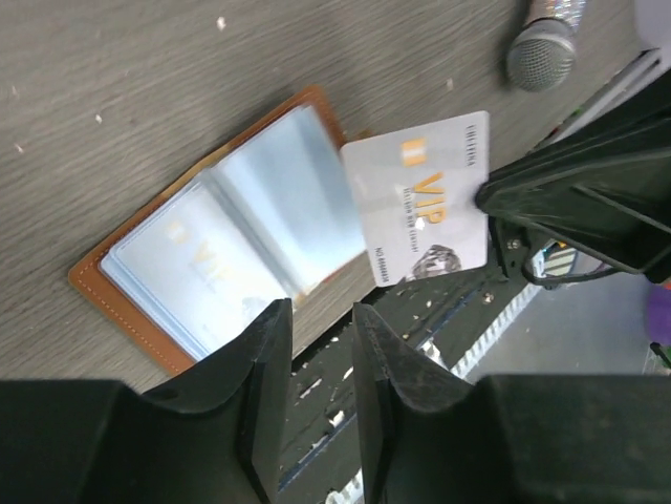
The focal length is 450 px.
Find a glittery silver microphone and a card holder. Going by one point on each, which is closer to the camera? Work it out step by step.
Glittery silver microphone: at (542, 49), depth ≈ 34.7 cm
Card holder: at (141, 324), depth ≈ 22.1 cm
Compare the depths: 22.1 < 34.7
Answer: card holder
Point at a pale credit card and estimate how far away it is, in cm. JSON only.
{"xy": [415, 168], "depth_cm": 17.8}
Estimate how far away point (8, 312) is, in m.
0.192
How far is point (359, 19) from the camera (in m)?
0.285
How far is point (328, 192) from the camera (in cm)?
25.6
